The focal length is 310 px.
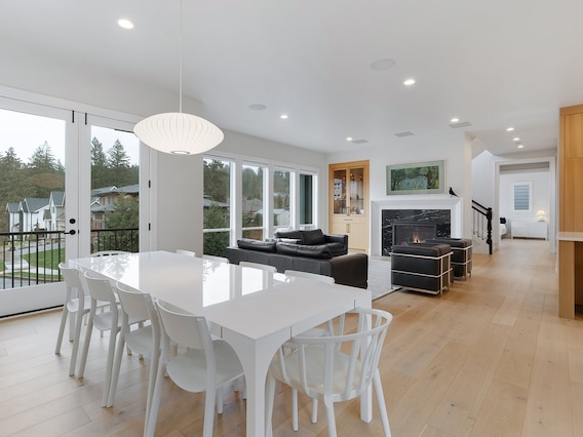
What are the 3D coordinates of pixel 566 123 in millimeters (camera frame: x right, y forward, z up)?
(3658, 4275, 1269)

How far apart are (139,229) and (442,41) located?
4.07m

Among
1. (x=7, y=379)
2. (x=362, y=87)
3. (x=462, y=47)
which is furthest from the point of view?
(x=362, y=87)

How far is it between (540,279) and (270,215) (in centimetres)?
521

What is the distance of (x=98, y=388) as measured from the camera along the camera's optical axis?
1935mm

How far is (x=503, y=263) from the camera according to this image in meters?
6.85

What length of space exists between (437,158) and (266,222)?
13.7 ft

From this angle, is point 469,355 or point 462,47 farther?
point 462,47

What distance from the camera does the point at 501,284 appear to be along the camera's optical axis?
494 centimetres

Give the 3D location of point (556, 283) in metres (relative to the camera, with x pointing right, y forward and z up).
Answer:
(4.15, 5.01, -1.02)

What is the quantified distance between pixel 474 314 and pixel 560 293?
92 cm

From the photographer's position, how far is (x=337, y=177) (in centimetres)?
897

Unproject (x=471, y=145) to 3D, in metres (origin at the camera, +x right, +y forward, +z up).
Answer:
(4.10, 7.21, 1.68)

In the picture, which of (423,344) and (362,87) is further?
(362,87)

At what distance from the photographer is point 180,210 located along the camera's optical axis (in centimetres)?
442

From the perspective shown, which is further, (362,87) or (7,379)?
(362,87)

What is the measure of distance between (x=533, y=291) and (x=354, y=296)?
4279 mm

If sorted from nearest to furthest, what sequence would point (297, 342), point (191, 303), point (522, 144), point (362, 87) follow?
point (297, 342) → point (191, 303) → point (362, 87) → point (522, 144)

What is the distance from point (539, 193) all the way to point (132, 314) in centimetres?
1449

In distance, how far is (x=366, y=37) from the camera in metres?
2.94

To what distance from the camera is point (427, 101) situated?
471 centimetres

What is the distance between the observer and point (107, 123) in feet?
12.2

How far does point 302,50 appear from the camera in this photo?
10.4 ft
